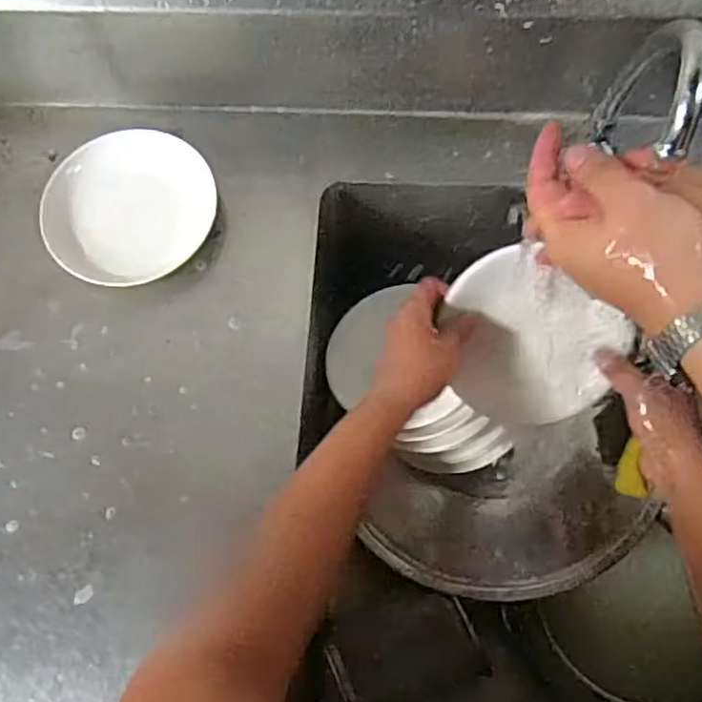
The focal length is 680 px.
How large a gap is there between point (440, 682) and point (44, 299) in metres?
0.469

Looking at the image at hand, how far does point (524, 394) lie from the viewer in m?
0.544

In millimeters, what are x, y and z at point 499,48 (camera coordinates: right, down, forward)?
(121, -246, 554)

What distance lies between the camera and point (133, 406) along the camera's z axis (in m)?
0.536

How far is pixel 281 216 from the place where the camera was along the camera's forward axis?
0.590 metres

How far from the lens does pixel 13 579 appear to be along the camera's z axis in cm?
48.9

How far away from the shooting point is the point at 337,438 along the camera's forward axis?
16.95 inches

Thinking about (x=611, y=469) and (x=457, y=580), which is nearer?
(x=611, y=469)

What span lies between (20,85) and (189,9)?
21.3 cm

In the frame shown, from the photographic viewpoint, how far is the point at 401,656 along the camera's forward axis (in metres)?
0.594

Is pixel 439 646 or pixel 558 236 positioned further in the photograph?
pixel 439 646

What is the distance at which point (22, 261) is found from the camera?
58.6 centimetres

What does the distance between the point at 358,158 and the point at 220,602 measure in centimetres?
41.4

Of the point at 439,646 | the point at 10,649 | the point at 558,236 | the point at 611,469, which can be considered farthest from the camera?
the point at 439,646

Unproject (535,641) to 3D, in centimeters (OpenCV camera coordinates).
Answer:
(16.7, 26.3, 61.6)

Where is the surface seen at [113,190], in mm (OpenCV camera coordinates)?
(-204, -138, 586)

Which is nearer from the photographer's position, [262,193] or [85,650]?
[85,650]

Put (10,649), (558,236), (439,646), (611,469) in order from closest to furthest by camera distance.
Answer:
(558,236)
(10,649)
(611,469)
(439,646)

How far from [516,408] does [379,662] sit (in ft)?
0.835

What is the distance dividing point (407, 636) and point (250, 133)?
477 millimetres

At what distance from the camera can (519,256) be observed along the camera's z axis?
1.565 ft

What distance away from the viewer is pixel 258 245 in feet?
1.909

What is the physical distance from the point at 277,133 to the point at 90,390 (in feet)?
0.943
